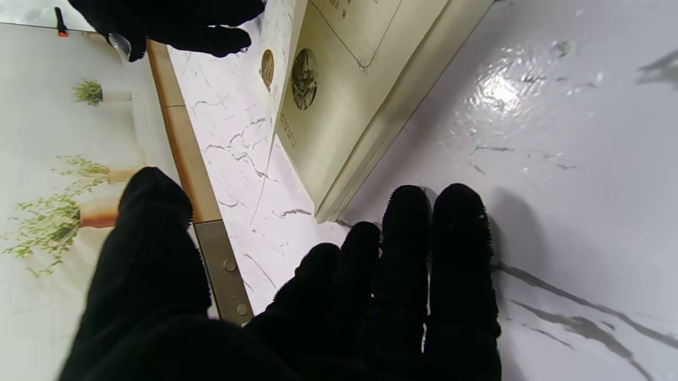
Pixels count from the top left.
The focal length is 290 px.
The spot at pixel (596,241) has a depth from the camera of 8.1 centimetres.
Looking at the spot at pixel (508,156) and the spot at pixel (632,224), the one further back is the spot at pixel (508,156).
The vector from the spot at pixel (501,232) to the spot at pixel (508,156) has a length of 2.7 centimetres.
